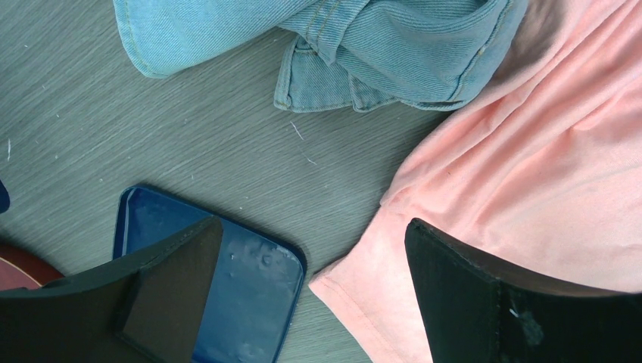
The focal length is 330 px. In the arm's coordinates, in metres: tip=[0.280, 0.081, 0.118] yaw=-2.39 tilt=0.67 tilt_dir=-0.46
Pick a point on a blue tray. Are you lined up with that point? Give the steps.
Blue tray: pixel (260, 272)
Going straight down, the gripper lands at: (351, 175)
Offset right in the picture ≈ -0.079 m
Offset up in the picture ≈ -0.095 m
Picture right, in the arm's axes = (cos(yaw), sin(yaw)) = (cos(-2.39), sin(-2.39)) = (-0.731, -0.683)
Picture up, in the arm's axes = (-sin(yaw), cos(yaw)) = (0.683, -0.731)
Move = offset right × picture right + offset up × picture up = -0.079 × (-0.731, -0.683) + (-0.095) × (0.683, -0.731) = (-0.007, 0.123) m
Target = tip + move = (0.280, 0.081) + (-0.007, 0.123) = (0.273, 0.204) m
Length of the move = √((-0.007)² + 0.123²) = 0.123 m
Lined up (within 0.02 m)? 0.123 ≥ 0.02, so no
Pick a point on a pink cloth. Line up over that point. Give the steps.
Pink cloth: pixel (520, 178)
Going straight down, the gripper lands at: (351, 175)
Offset right in the picture ≈ 0.114 m
Offset up in the picture ≈ 0.006 m
Picture right, in the arm's axes = (cos(yaw), sin(yaw)) = (cos(-2.39), sin(-2.39)) = (-0.731, -0.683)
Picture up, in the arm's axes = (-sin(yaw), cos(yaw)) = (0.683, -0.731)
Move = offset right × picture right + offset up × picture up = 0.114 × (-0.731, -0.683) + 0.006 × (0.683, -0.731) = (-0.079, -0.082) m
Target = tip + move = (0.280, 0.081) + (-0.079, -0.082) = (0.201, -0.001) m
Length of the move = √((-0.079)² + (-0.082)²) = 0.114 m
Lined up already (within 0.02 m)? 0.114 ≥ 0.02, so no
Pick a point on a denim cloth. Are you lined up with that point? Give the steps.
Denim cloth: pixel (380, 52)
Going straight down, the gripper lands at: (351, 175)
Offset right in the picture ≈ 0.026 m
Offset up in the picture ≈ 0.077 m
Picture right, in the arm's axes = (cos(yaw), sin(yaw)) = (cos(-2.39), sin(-2.39)) = (-0.731, -0.683)
Picture up, in the arm's axes = (-sin(yaw), cos(yaw)) = (0.683, -0.731)
Move = offset right × picture right + offset up × picture up = 0.026 × (-0.731, -0.683) + 0.077 × (0.683, -0.731) = (0.034, -0.074) m
Target = tip + move = (0.280, 0.081) + (0.034, -0.074) = (0.314, 0.007) m
Length of the move = √(0.034² + (-0.074)²) = 0.081 m
Lined up (within 0.02 m)? 0.081 ≥ 0.02, so no
